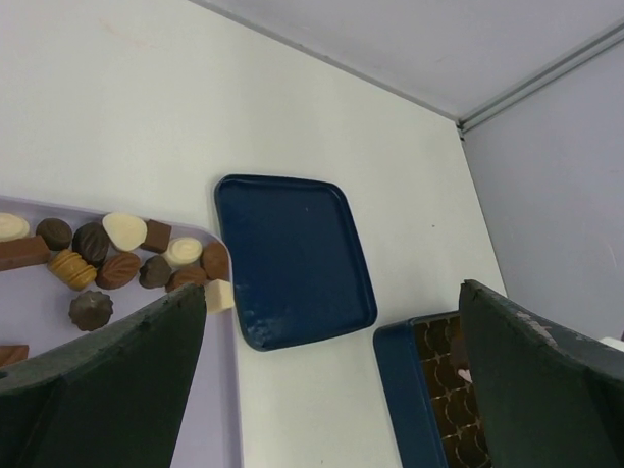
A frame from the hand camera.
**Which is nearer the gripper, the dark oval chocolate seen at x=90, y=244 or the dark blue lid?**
The dark oval chocolate

